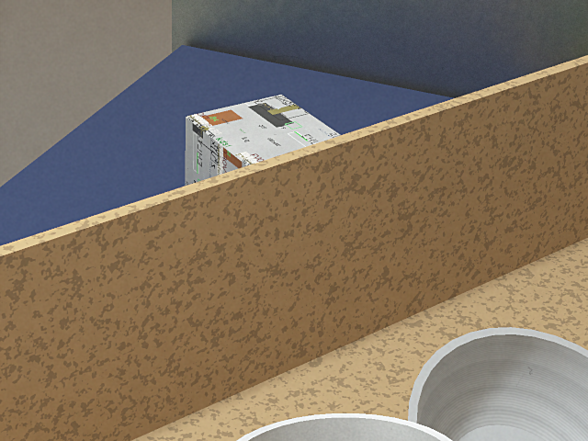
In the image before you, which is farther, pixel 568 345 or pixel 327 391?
pixel 327 391

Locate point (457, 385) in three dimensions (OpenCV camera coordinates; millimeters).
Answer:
(56, 57, 451)

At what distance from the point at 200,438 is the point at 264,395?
0.044 m

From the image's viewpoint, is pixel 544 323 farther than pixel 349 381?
Yes

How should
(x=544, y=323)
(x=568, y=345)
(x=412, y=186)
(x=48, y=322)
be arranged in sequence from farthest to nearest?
(x=544, y=323) > (x=412, y=186) > (x=48, y=322) > (x=568, y=345)

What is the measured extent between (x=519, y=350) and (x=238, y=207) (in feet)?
0.524

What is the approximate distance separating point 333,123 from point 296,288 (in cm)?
29.1

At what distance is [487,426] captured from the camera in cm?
45.7

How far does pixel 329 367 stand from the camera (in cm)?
64.1

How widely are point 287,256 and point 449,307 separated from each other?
0.421 feet

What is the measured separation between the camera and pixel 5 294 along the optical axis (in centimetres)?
50.6

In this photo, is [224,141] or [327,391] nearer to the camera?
[327,391]

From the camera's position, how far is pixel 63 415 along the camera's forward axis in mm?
553

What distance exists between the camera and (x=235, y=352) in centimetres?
60.6

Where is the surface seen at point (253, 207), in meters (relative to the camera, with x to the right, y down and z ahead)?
(-0.018, -0.006, 0.573)

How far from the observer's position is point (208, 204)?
555mm

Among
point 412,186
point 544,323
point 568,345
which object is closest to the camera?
point 568,345

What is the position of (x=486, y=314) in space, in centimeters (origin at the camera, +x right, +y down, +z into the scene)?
(10.2, 5.0, 68.7)

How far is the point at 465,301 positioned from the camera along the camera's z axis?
69.6cm

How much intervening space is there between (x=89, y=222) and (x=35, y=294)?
1.40 inches

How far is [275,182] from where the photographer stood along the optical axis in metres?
0.575

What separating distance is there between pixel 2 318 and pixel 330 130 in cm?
25.9

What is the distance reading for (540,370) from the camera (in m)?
0.460
